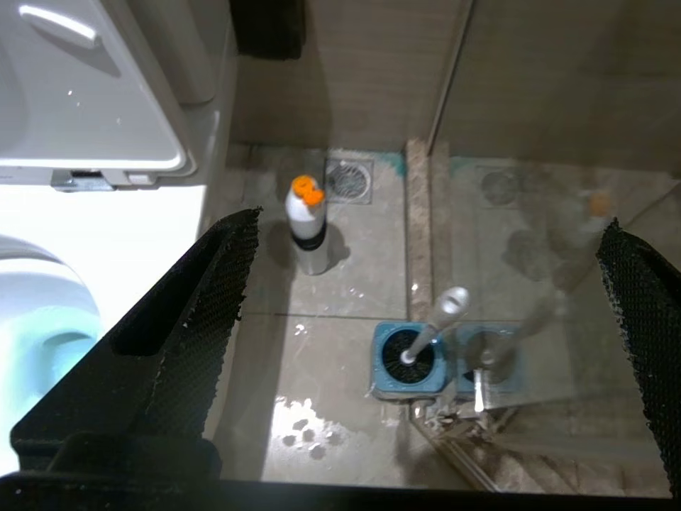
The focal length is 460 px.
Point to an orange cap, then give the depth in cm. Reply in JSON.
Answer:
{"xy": [305, 186], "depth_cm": 64.1}

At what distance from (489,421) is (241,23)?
58.5 cm

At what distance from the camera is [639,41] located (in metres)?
0.62

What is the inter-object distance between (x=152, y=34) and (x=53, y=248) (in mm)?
226

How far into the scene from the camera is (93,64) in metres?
0.34

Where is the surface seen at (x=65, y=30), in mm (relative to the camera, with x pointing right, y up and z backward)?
(-180, 149, -319)

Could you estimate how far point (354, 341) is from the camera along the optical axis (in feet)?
2.72

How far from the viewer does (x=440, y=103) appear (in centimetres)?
76.3

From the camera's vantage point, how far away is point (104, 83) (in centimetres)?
36.0

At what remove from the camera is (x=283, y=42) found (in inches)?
25.79

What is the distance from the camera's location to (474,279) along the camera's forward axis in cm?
80.7

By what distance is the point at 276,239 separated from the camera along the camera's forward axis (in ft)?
2.92

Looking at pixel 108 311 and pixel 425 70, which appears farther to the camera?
pixel 425 70

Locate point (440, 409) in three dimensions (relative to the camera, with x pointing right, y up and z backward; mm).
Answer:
(153, -235, -687)

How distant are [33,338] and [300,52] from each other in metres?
0.51

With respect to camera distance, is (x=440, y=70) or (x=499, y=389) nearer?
(x=499, y=389)

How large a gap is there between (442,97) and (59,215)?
1.864 ft

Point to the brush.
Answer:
(436, 322)

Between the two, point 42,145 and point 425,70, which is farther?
point 425,70
